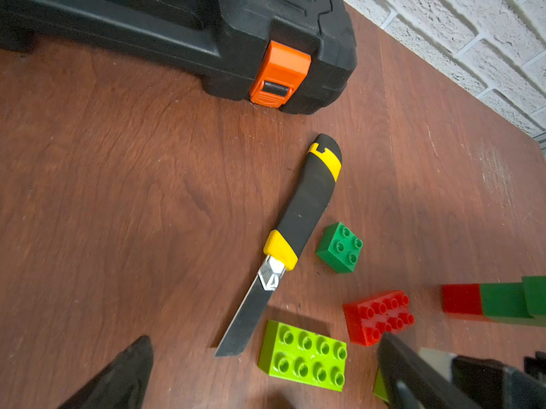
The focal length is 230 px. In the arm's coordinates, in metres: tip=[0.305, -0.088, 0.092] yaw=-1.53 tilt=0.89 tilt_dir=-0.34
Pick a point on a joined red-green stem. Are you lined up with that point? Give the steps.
Joined red-green stem: at (498, 301)
Spot straight below the gripper: (220, 322)
Gap right in the picture: about 0.270 m
Gap up in the picture: about 0.012 m
Picture right, in the arm's axes = (cos(yaw), sin(yaw)) = (cos(-1.53), sin(-1.53)) = (0.041, -0.999)
Picture up, in the arm's axes = (-sin(yaw), cos(yaw)) = (0.999, 0.041)
Move = gap right * picture right + gap up * picture up = 0.270 * (0.041, -0.999) + 0.012 * (0.999, 0.041) = (0.023, -0.269) m
Target = tip + move = (0.305, -0.088) + (0.023, -0.269) = (0.328, -0.357) m
Length of the move = sqrt(0.023^2 + (-0.269)^2) = 0.270 m
Lined up (within 0.02 m)? 0.270 >= 0.02, so no
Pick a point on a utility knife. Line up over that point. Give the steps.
Utility knife: at (302, 209)
Spot straight below the gripper: (220, 322)
Gap right in the picture: about 0.063 m
Gap up in the picture: about 0.084 m
Picture right, in the arm's axes = (cos(yaw), sin(yaw)) = (cos(-1.53), sin(-1.53)) = (0.041, -0.999)
Picture up, in the arm's axes = (-sin(yaw), cos(yaw)) = (0.999, 0.041)
Move = gap right * picture right + gap up * picture up = 0.063 * (0.041, -0.999) + 0.084 * (0.999, 0.041) = (0.086, -0.059) m
Target = tip + move = (0.305, -0.088) + (0.086, -0.059) = (0.391, -0.147) m
Length of the move = sqrt(0.086^2 + (-0.059)^2) = 0.104 m
Lined up before the move (within 0.02 m)? 0.104 >= 0.02, so no
